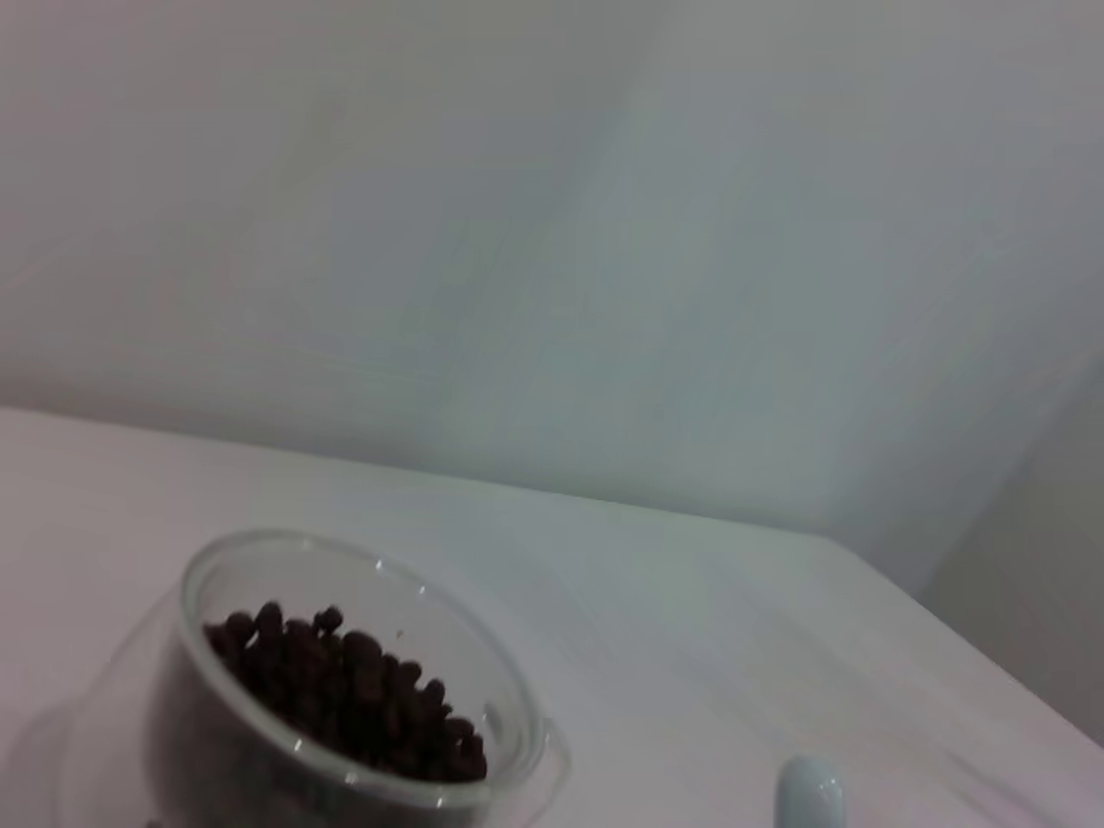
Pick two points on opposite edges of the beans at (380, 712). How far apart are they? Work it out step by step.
Real size ≈ 6.9 cm
Edge pixels: (234, 612), (478, 780)
Size in the image = √((478 - 234)² + (780 - 612)²) = 296 px
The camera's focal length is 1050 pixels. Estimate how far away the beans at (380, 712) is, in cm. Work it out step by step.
Distance = focal length × real size / size in the image = 1050 × 6.9 / 296 = 24.5 cm
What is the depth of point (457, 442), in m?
0.581
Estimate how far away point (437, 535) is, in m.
0.506
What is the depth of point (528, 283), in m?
0.539
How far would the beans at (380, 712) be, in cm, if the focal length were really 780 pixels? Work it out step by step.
Distance = focal length × real size / size in the image = 780 × 6.9 / 296 = 18.2 cm
